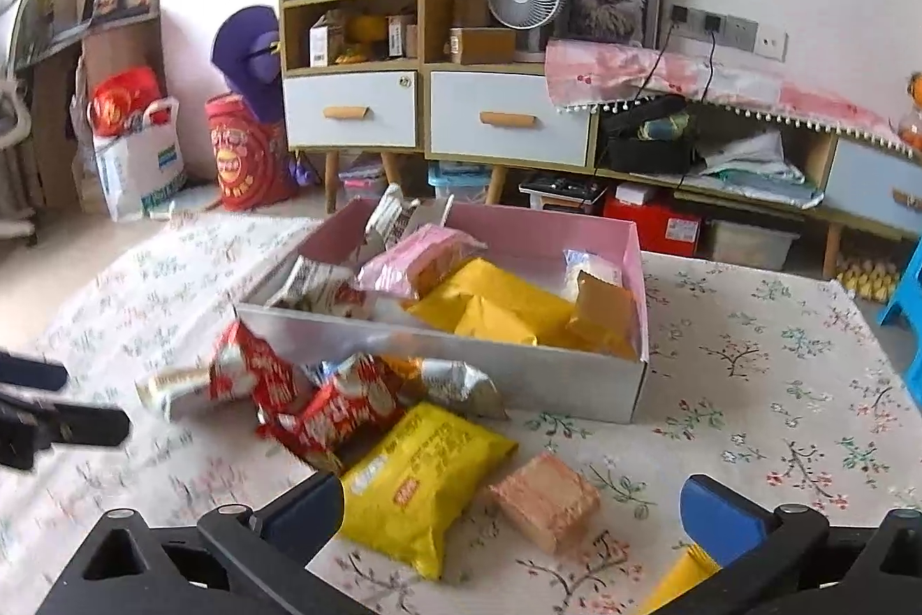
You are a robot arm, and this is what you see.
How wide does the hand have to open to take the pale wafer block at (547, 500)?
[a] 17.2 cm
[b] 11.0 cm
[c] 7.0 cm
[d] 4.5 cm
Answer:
[d]
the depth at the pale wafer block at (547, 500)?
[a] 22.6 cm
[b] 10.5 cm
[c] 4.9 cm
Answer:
[a]
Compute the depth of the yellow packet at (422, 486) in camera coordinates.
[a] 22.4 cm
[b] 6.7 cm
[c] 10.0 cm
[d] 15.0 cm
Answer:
[a]
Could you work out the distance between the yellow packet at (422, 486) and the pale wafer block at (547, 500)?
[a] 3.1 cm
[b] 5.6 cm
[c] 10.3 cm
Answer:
[b]
